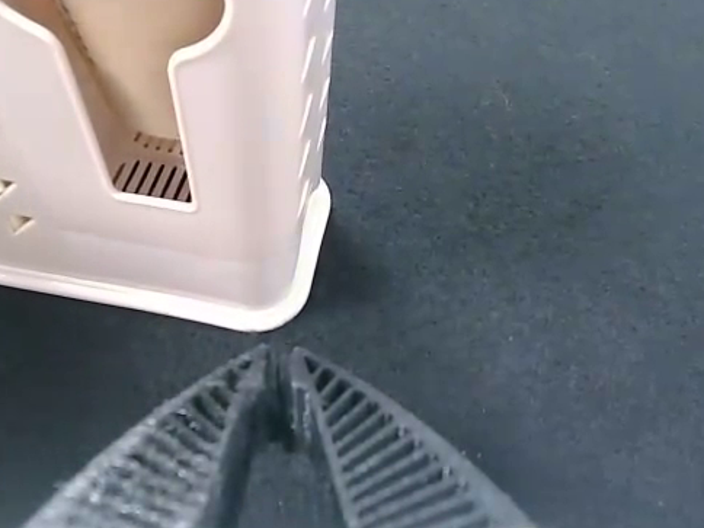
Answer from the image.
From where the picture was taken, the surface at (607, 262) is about 23.4 cm away.
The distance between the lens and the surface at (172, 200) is 16.9 cm.
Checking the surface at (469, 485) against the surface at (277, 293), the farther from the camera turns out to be the surface at (277, 293).
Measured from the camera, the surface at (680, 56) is 30.3 cm away.
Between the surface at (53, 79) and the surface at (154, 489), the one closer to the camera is the surface at (154, 489).
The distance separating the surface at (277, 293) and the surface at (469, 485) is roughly 11.9 cm.
